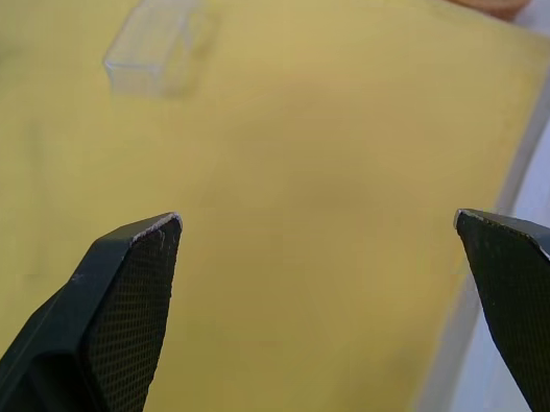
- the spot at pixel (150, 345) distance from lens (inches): 3.2
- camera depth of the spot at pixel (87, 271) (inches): 2.6
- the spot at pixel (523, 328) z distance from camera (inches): 2.9
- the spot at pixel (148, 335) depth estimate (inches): 3.1
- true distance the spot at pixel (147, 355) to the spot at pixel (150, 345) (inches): 0.1
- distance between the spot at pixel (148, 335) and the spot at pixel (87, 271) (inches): 0.8
